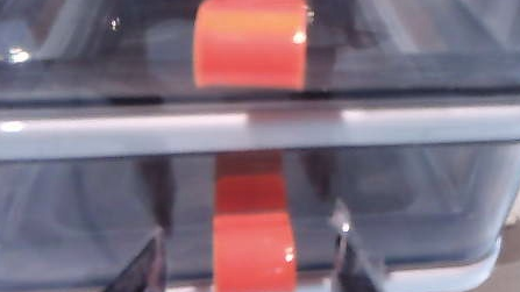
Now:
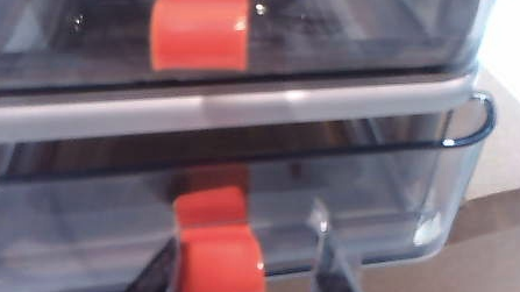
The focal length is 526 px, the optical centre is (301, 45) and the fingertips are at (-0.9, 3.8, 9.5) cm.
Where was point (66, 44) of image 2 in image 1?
[101, 51]
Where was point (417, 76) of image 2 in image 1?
[489, 97]
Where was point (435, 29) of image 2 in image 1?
[511, 45]
